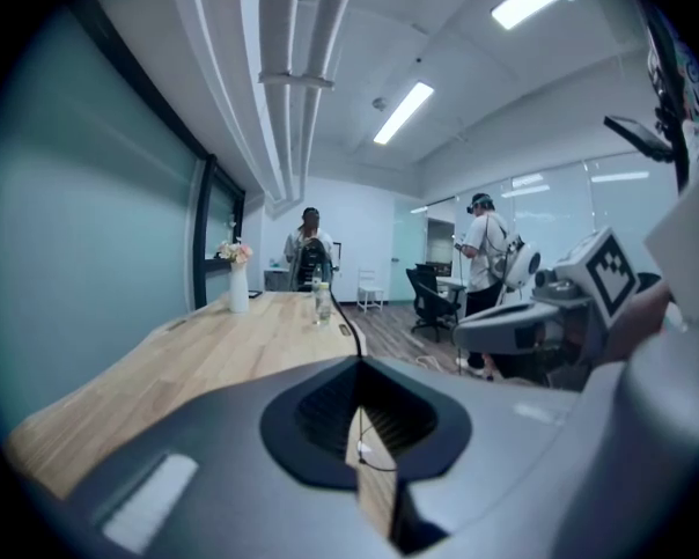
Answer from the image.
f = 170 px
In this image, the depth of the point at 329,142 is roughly 10.0 ft.
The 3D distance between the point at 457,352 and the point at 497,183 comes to 9.9 ft.
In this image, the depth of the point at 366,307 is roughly 12.8 ft.
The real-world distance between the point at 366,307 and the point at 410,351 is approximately 6.0 ft.
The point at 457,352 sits 6.8 ft from the camera.
